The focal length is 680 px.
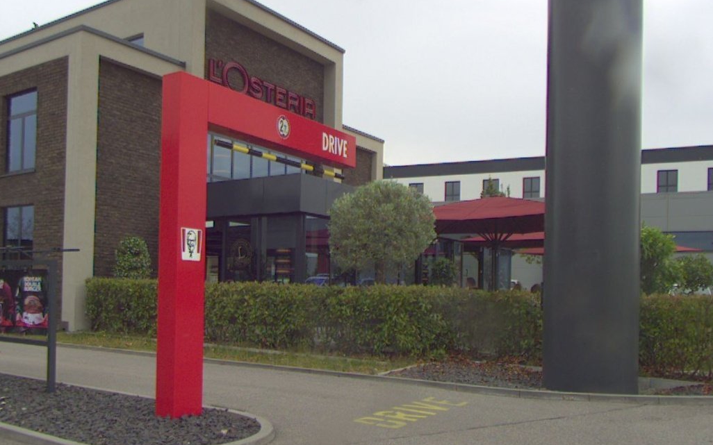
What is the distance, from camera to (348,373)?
9.58m

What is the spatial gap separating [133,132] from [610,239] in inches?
485

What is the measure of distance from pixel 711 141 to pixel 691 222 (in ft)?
103

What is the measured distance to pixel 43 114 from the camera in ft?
53.2

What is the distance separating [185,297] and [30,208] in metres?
11.8

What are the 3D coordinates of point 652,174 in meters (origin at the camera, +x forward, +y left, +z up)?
(72.39, -28.39, 4.29)

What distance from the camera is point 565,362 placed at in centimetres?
965

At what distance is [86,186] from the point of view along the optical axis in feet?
51.9

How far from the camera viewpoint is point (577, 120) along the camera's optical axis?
9.87 metres

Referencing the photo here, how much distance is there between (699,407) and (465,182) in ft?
234

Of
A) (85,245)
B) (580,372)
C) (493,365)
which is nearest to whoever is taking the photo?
(580,372)

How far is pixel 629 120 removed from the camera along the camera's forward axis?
32.4 feet

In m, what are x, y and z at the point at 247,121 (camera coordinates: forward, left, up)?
(7.34, 1.18, 1.04)

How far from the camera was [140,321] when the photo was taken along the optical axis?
46.8ft

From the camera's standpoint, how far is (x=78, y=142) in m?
15.7

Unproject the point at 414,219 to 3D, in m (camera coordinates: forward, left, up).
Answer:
(12.58, -0.99, 0.04)

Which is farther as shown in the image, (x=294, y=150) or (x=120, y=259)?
(x=120, y=259)

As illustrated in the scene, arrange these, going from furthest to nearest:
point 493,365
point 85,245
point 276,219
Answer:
point 276,219, point 85,245, point 493,365

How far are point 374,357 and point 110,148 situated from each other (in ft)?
31.7

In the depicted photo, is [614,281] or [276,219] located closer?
[614,281]

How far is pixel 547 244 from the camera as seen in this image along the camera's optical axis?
33.0 feet

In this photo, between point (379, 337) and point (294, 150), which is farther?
point (379, 337)

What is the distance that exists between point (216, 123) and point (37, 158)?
11389 millimetres
